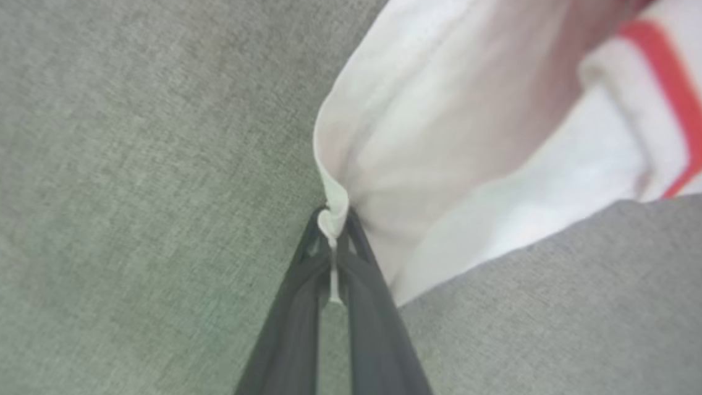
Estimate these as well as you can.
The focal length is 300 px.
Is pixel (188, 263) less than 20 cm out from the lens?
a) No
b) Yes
b) Yes
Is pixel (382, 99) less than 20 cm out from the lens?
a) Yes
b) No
a) Yes
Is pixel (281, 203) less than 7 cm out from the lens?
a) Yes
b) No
b) No
